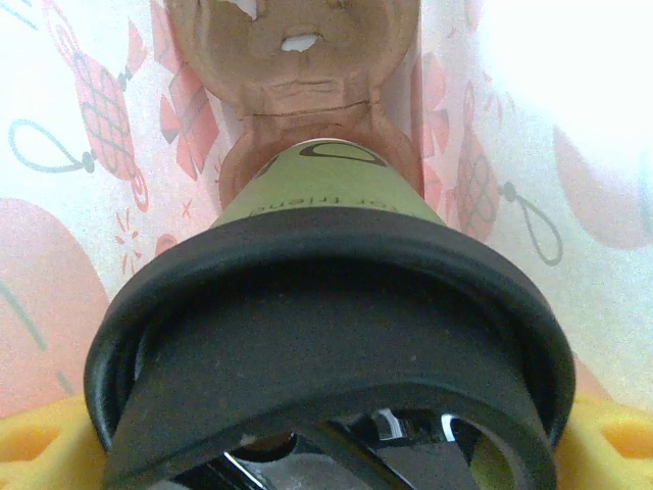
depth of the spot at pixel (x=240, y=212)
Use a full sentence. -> The distance from the camera to the spot at pixel (x=240, y=212) comes out to 80 mm.
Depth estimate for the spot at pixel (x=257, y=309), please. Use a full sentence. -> Relative to the camera, the spot at pixel (x=257, y=309) sits at a depth of 59 mm.
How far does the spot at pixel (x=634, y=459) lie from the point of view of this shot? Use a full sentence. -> The spot at pixel (x=634, y=459) lies at roughly 61 mm from the camera.
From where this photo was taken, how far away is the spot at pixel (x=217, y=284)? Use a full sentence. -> The camera sees the spot at pixel (x=217, y=284) at a depth of 64 mm.
